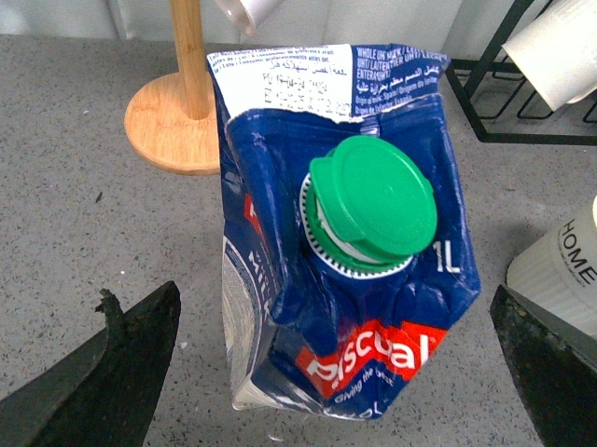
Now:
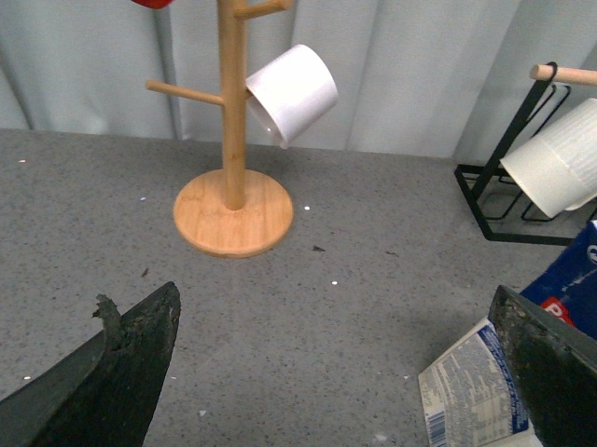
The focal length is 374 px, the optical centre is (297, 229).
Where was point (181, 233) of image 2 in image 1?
[137, 149]
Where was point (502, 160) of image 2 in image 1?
[505, 45]
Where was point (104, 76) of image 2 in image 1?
out of view
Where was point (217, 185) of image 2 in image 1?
[175, 91]
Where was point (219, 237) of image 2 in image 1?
[183, 152]
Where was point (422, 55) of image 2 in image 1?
out of view
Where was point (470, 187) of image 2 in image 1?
[462, 85]
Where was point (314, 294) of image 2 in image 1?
hidden
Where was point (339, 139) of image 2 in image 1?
[313, 32]
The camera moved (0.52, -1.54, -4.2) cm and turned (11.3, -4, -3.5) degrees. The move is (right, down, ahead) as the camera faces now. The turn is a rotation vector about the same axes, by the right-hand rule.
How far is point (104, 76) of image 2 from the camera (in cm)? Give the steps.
Match in image 1: out of view, so can't triangulate
Depth ≈ 43.6 cm
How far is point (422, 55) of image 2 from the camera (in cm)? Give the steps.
Match in image 1: out of view, so can't triangulate
Depth ≈ 43.8 cm
